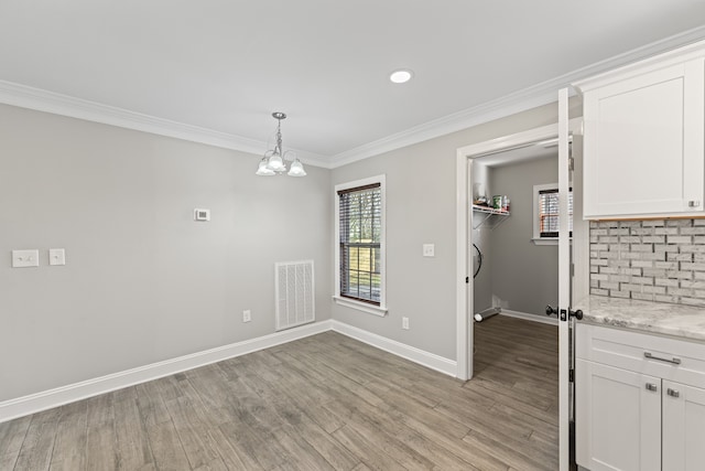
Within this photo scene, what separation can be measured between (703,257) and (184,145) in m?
4.07

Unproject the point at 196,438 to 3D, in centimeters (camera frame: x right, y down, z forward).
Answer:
(-105, 137, 194)

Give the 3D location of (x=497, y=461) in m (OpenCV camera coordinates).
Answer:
(0.86, 1.34, 1.70)

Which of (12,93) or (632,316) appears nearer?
(632,316)

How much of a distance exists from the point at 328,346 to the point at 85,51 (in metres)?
3.31

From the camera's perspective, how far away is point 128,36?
5.32 feet

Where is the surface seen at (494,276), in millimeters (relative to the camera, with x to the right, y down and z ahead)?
(2459, 708, 4996)

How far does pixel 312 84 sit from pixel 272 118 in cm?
77

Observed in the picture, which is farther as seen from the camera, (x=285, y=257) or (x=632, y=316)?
(x=285, y=257)

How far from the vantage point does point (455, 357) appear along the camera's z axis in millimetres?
2738

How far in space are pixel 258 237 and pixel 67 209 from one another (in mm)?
1657

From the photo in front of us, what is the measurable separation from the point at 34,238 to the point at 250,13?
2.41 meters

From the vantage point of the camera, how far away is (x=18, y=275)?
7.18ft

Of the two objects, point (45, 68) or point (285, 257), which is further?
point (285, 257)

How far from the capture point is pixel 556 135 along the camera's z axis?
7.04 feet

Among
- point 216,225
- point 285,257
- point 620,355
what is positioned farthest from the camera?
point 285,257

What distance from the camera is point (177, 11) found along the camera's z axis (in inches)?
56.5

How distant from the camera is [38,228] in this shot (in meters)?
2.25

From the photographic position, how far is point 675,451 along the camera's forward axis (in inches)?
50.1

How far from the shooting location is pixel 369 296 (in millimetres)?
3730

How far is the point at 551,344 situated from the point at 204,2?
452 centimetres

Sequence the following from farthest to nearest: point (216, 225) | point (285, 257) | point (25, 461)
point (285, 257) → point (216, 225) → point (25, 461)

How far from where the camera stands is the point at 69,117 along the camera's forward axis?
7.82 ft
